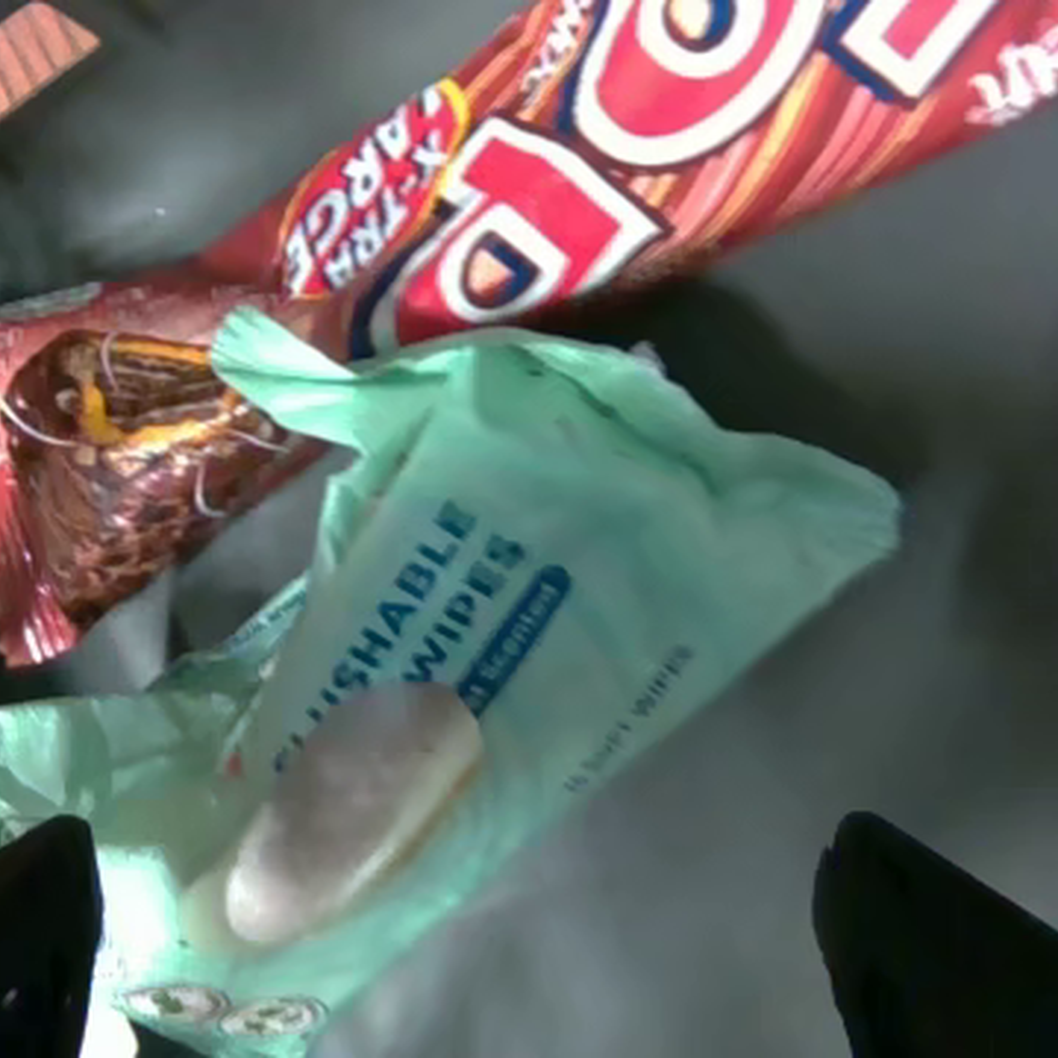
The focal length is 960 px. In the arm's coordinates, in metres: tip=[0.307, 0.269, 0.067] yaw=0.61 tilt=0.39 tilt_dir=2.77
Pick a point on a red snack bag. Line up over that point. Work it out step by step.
Red snack bag: at (645, 127)
Where the gripper would land: (475, 816)
Offset right in the image ≈ 0.015 m
Offset up in the image ≈ 0.076 m
Image right, in the arm's axes = (cos(yaw), sin(yaw)) = (cos(0.61), sin(0.61)) = (0.820, 0.573)
Image up, in the arm's axes = (-sin(yaw), cos(yaw)) = (-0.573, 0.820)
Move = offset right × image right + offset up × image up = 0.015 × (0.820, 0.573) + 0.076 × (-0.573, 0.820) = (-0.031, 0.071) m
New position = tip + move = (0.307, 0.269) + (-0.031, 0.071) = (0.276, 0.340) m
Length of the move = √((-0.031)² + 0.071²) = 0.077 m
Already lined up (within 0.02 m)? 0.077 ≥ 0.02, so no
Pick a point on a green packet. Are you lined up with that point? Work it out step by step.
Green packet: at (580, 545)
Where the gripper would land: (475, 816)
Offset right in the image ≈ 0.011 m
Offset up in the image ≈ 0.031 m
Image right, in the arm's axes = (cos(yaw), sin(yaw)) = (cos(0.61), sin(0.61)) = (0.820, 0.573)
Image up, in the arm's axes = (-sin(yaw), cos(yaw)) = (-0.573, 0.820)
Move = offset right × image right + offset up × image up = 0.011 × (0.820, 0.573) + 0.031 × (-0.573, 0.820) = (-0.009, 0.032) m
New position = tip + move = (0.307, 0.269) + (-0.009, 0.032) = (0.298, 0.301) m
Length of the move = √((-0.009)² + 0.032²) = 0.033 m
Lined up (within 0.02 m)? 0.033 ≥ 0.02, so no
